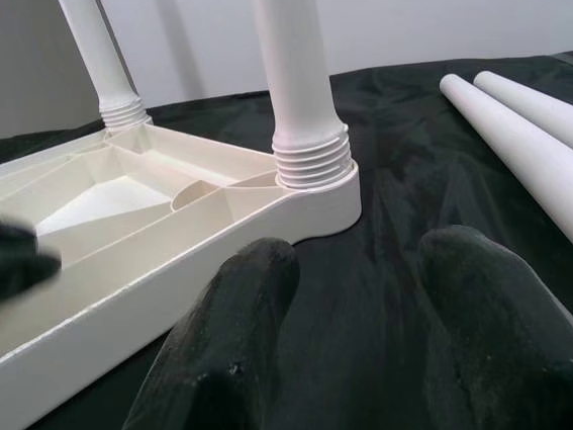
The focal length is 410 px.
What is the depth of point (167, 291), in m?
0.186
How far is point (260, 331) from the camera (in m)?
0.066
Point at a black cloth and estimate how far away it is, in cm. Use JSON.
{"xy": [356, 329], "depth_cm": 16.9}
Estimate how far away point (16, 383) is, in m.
0.155
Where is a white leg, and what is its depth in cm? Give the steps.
Location: (310, 136)
Opposite edges: (268, 80), (327, 72)
Size in pixels = √((327 − 268)² + (80 − 72)²) = 60 px
Real size ≈ 3.1 cm
Depth = focal length × real size / size in pixels = 410 × 3.1 / 60 = 21.2 cm
